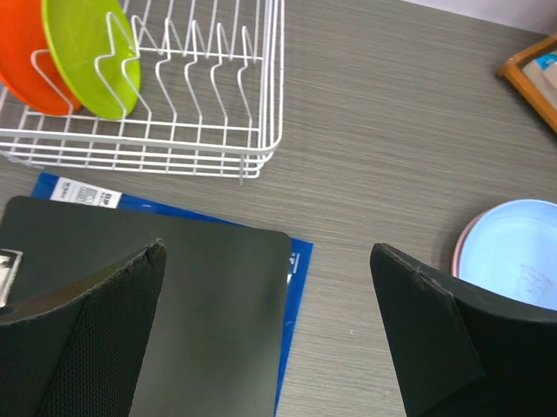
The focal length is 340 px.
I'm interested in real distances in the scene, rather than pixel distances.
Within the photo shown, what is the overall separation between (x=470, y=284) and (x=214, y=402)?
30.3 cm

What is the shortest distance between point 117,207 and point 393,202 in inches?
12.76

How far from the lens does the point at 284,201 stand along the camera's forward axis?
40.9cm

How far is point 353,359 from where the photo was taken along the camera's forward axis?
35.8 cm

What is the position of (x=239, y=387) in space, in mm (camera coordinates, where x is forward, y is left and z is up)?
(331, 39, -172)

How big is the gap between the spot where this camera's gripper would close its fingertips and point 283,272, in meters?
0.22

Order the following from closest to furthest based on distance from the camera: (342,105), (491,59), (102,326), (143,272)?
(102,326)
(143,272)
(342,105)
(491,59)

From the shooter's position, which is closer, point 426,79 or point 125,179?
point 125,179

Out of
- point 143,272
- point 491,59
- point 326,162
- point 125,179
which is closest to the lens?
point 143,272

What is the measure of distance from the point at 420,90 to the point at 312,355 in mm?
391

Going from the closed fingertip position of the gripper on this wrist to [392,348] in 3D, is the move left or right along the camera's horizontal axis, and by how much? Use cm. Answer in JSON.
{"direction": "right", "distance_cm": 4.5}

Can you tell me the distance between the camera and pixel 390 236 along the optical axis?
41.0 centimetres

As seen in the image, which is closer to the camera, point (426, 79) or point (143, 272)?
point (143, 272)

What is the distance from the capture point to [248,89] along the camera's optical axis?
1.502 ft

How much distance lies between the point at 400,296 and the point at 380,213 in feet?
1.03

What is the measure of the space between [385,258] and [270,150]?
198 mm

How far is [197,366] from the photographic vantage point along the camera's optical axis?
0.33 metres

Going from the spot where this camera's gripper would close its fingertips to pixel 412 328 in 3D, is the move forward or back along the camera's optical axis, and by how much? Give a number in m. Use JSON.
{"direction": "back", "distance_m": 0.042}

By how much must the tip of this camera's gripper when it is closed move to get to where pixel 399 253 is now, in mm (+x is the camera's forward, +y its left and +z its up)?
(-20, -49, 2)

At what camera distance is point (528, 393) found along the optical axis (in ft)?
0.21

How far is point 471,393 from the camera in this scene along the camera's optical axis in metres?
0.08

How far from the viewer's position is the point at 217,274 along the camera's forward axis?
35.9cm

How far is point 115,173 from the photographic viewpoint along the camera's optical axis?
15.55 inches

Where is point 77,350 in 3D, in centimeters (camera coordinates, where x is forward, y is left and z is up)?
(8.1, 4.8, -3.4)

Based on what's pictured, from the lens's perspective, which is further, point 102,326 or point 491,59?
point 491,59

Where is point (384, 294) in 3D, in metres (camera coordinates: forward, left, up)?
(0.134, -0.041, -0.033)

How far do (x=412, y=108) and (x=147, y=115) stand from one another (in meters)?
0.36
